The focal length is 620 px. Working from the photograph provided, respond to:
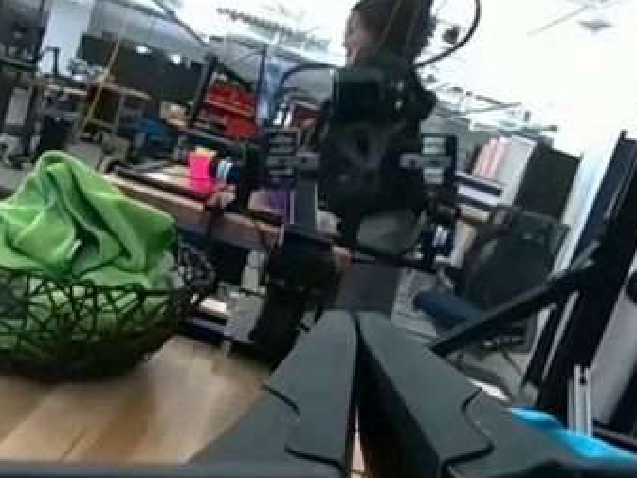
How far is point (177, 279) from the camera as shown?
620 mm

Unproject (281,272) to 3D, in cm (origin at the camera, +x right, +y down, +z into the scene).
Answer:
(-4.5, 4.0, 74.2)

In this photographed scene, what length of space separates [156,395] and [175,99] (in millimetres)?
5228

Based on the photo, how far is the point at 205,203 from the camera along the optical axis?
1858mm

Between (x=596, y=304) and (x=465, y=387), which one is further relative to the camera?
(x=596, y=304)

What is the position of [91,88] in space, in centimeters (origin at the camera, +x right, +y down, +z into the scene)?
(-202.1, -134.3, 540.5)

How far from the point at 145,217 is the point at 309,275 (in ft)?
0.742

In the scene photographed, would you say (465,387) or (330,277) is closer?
(465,387)

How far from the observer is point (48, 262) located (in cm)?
54.4

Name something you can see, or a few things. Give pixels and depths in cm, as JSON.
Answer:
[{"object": "person", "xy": [378, 137], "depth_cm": 57.5}]

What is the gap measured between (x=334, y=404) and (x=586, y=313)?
2.509 ft

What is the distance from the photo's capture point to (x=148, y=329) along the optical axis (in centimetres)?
56.0

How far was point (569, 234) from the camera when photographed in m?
3.815

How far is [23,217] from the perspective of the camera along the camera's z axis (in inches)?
22.35

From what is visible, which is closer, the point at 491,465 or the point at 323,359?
the point at 491,465

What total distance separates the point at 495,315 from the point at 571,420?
146mm

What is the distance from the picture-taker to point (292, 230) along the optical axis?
0.728 m

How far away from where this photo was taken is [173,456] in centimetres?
49.8
